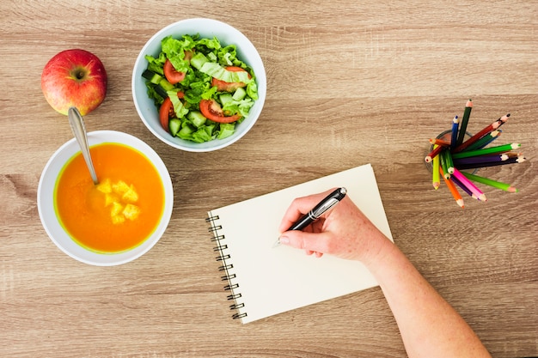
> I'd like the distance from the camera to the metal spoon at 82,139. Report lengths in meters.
0.82 m
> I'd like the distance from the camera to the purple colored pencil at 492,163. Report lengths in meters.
0.84 m
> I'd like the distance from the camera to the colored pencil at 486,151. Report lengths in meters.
0.84 m
